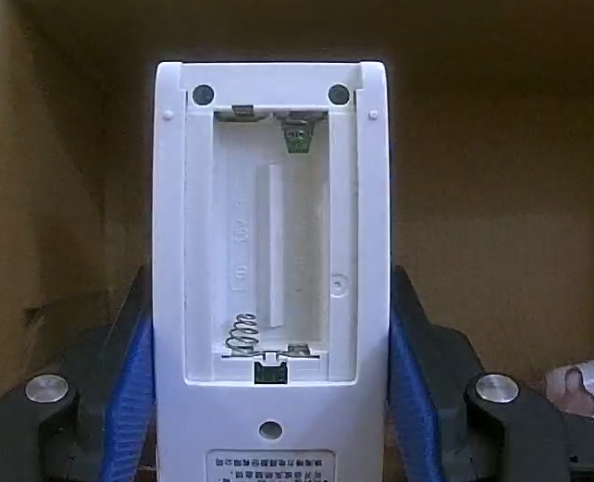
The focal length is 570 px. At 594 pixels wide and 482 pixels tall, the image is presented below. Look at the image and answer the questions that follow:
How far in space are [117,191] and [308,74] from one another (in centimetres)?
13.3

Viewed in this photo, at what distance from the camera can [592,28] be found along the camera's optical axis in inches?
5.95

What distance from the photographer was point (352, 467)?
105 millimetres

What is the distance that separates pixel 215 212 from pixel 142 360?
0.031 meters

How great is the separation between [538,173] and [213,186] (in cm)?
17.3

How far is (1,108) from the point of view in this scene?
0.121m

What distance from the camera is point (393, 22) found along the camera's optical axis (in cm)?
15.0

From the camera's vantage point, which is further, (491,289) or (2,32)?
(491,289)

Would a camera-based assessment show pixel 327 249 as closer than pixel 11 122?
Yes

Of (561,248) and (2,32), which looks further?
(561,248)

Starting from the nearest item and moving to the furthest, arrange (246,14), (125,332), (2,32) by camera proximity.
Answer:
(125,332) → (2,32) → (246,14)

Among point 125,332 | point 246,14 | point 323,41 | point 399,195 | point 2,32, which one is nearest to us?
point 125,332

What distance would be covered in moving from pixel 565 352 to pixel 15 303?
213 mm

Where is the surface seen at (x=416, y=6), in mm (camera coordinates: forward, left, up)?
(140, -33, 61)

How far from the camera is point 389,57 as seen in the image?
18.0cm

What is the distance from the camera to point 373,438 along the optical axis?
0.342ft

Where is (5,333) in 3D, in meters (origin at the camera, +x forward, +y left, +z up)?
(0.125, 0.070, -0.025)

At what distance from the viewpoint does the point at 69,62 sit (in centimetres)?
16.3

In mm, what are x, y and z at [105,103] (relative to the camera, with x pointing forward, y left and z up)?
(206, 74, 52)

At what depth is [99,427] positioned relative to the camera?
0.075 m

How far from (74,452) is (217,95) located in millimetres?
67

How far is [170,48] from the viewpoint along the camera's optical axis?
16.4 centimetres

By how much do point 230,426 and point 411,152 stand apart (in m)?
0.152
